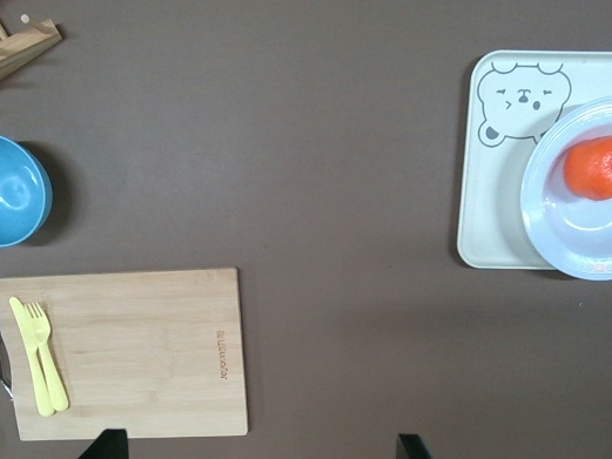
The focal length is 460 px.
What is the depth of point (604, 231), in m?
0.589
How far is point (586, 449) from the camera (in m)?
0.651
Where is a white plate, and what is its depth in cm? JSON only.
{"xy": [563, 81], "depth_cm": 55.6}
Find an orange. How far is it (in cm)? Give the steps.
Pixel: (602, 164)
Edge pixels: (594, 138), (609, 197)
Apparent size = √((609 - 594)² + (197 - 138)²) = 61 px
Physical size ≈ 7.3 cm
Distance = focal length × physical size / apparent size = 460 × 7.3 / 61 = 55.0 cm
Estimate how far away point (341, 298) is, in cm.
61.6
